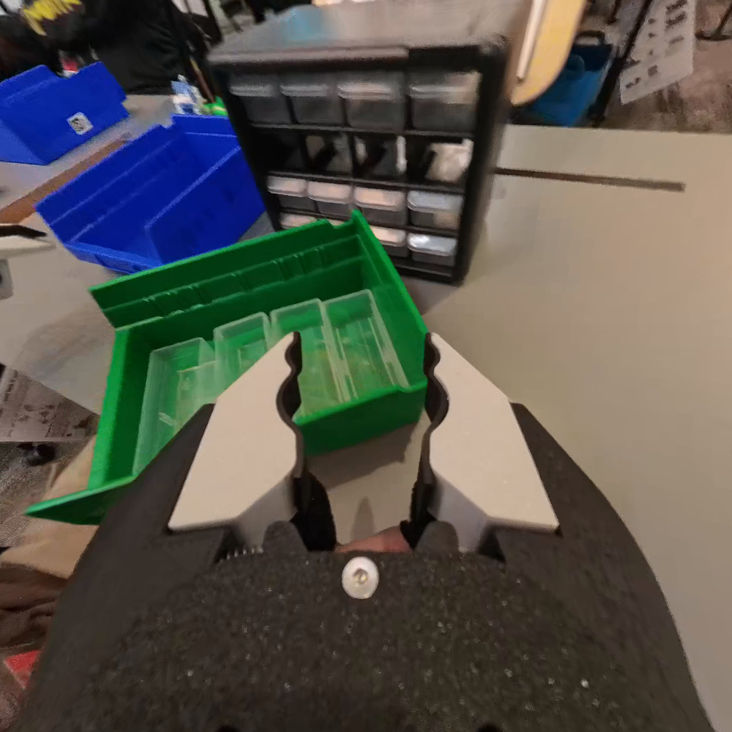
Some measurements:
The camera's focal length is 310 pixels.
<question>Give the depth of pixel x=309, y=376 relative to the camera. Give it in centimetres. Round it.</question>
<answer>Somewhere near 33 cm.</answer>
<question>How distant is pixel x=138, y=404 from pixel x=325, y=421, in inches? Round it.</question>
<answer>About 9 in, straight-line.</answer>
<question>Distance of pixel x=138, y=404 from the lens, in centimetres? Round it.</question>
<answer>Its depth is about 31 cm.</answer>
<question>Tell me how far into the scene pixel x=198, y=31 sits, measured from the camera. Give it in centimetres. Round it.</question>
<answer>Depth: 122 cm.</answer>
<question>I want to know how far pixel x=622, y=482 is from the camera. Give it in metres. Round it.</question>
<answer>Somewhere near 0.25 m.</answer>
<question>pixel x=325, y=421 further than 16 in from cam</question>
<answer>no</answer>
